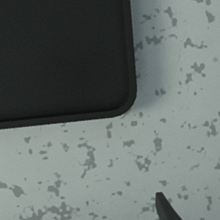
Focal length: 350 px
sensor-to-point at (175, 98) distance ... 0.304 meters
camera range to the tray at (24, 30) ... 0.279 meters
distance camera to the point at (167, 81) ... 0.301 meters
direct distance the tray at (24, 30)–the point at (79, 114) ... 0.082 meters
the point at (202, 5) depth (from camera) ... 0.291 meters
